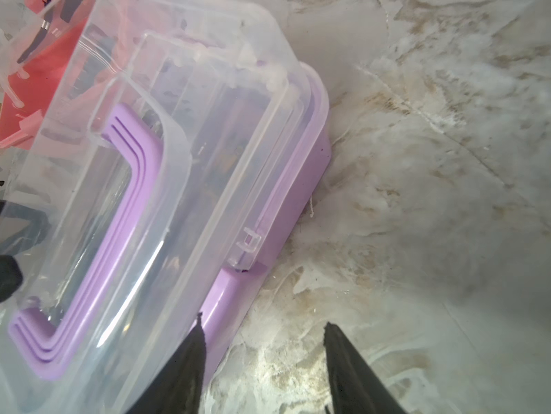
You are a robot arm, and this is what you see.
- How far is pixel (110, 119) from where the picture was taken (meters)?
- It's about 0.106 meters away.
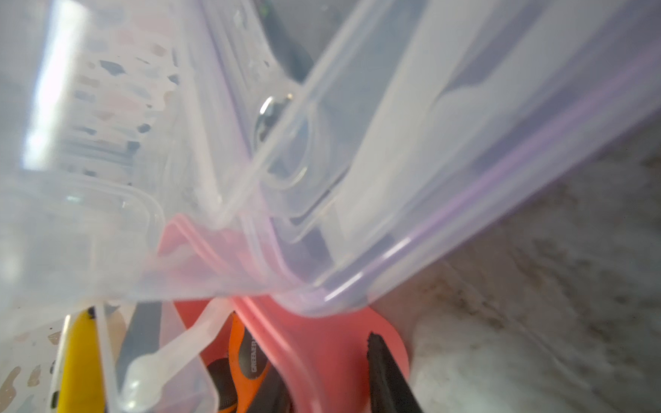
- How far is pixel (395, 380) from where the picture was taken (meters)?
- It's about 0.071 meters away.
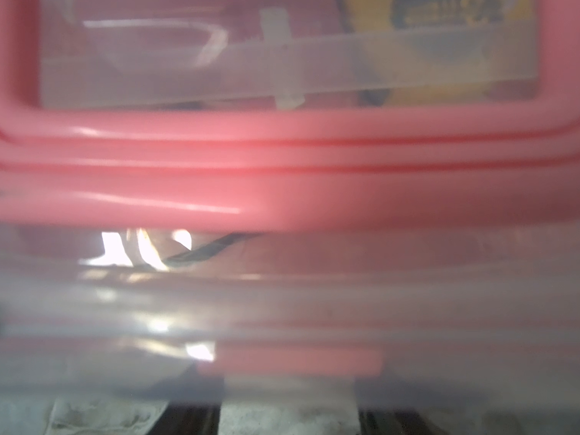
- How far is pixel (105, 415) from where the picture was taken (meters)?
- It's about 0.147 meters away.
